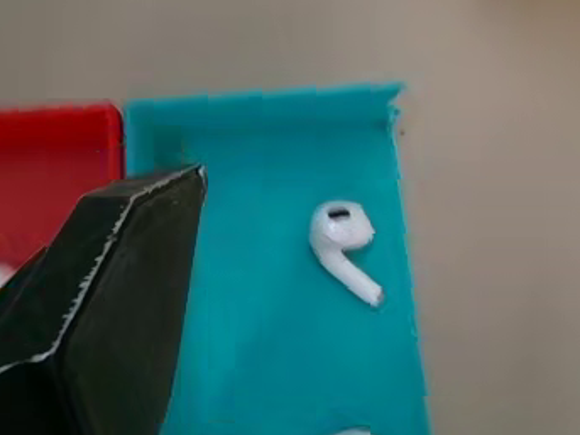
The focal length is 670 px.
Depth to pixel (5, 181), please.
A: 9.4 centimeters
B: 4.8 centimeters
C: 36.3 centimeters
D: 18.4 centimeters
D
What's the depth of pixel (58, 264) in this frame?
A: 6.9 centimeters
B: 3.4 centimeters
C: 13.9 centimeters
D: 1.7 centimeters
A
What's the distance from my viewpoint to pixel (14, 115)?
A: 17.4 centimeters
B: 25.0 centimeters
A
